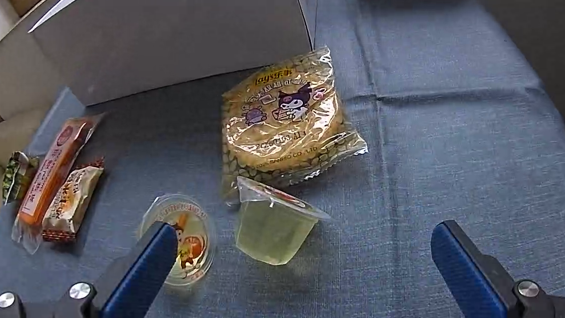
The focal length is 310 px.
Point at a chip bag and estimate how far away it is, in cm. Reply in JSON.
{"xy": [282, 123], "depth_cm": 17.9}
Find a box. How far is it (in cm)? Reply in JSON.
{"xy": [187, 25], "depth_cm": 22.2}
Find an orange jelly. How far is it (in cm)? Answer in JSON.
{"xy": [184, 241], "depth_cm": 14.3}
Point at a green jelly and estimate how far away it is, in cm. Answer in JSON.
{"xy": [274, 223], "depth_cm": 12.9}
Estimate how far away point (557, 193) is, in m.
0.124
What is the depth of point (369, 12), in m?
0.269
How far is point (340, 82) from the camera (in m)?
0.217
